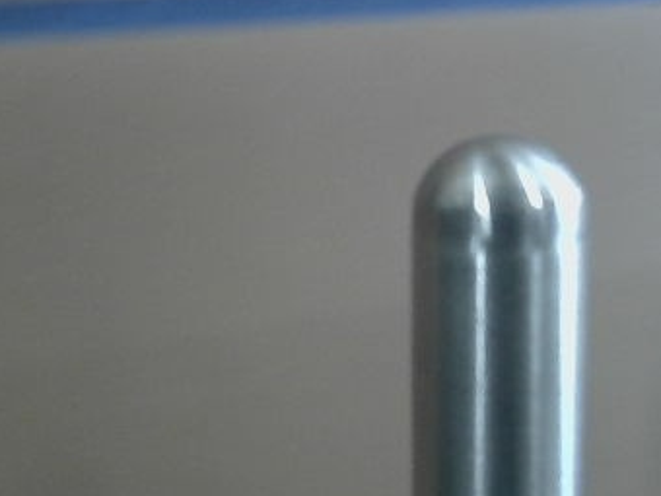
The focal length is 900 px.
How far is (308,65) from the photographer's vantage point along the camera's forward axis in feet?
0.785

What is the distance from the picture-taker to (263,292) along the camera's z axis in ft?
0.802

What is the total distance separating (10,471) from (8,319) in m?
0.039

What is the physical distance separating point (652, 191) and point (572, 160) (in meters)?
0.027

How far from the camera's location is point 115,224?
0.236m

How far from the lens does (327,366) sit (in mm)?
249

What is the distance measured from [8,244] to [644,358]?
17.9cm

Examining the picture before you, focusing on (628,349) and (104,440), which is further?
(628,349)

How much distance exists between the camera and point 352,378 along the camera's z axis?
9.88 inches

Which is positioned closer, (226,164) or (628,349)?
(226,164)

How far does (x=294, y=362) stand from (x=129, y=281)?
0.048 m

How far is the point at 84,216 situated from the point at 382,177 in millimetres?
77

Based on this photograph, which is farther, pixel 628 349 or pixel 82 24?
pixel 628 349

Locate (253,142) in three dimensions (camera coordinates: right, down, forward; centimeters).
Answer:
(-2.0, -2.8, 23.9)

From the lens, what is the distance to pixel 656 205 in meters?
0.260

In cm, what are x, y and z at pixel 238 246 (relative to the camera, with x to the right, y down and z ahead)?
(-2.4, -0.1, 24.2)

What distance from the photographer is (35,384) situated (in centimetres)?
23.8

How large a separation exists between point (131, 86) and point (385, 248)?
0.078 meters

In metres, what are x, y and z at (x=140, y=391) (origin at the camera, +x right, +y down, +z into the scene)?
(-0.048, 0.037, 0.242)

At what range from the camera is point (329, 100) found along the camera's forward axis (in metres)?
0.241

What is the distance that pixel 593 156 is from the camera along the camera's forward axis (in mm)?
255
